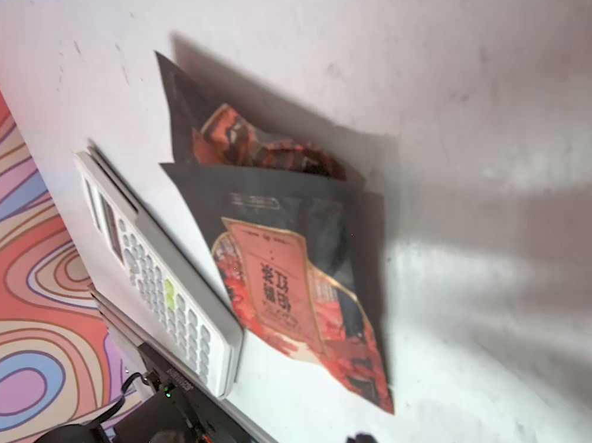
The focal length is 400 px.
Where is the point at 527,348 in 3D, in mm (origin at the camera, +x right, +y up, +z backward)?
(52, -27, -92)

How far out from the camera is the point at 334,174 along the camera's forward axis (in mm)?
111

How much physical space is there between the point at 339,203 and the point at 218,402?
0.249 metres

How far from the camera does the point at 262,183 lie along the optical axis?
11.9 cm

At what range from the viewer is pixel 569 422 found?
9.2 centimetres

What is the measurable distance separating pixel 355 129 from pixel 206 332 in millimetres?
143

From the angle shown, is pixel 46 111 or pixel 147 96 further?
pixel 46 111

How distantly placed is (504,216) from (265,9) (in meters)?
0.075

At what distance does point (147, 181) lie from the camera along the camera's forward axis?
22.6 centimetres

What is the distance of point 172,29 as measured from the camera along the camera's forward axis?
0.142m

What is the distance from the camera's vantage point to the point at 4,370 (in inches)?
20.76

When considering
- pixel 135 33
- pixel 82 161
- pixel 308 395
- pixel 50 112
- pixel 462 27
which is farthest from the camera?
pixel 50 112

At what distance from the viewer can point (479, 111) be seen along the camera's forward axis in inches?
3.09

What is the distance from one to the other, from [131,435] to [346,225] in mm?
321

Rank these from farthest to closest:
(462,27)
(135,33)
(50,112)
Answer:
(50,112), (135,33), (462,27)

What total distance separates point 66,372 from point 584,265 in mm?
674

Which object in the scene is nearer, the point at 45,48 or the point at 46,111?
the point at 45,48

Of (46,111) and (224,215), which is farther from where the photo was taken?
(46,111)

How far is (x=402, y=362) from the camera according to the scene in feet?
0.416

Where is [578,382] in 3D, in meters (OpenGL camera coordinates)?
(0.060, -0.032, -0.087)

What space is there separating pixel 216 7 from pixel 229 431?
0.844 feet

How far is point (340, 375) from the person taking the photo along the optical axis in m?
0.147

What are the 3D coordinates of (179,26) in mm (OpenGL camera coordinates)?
(-41, 63, -138)
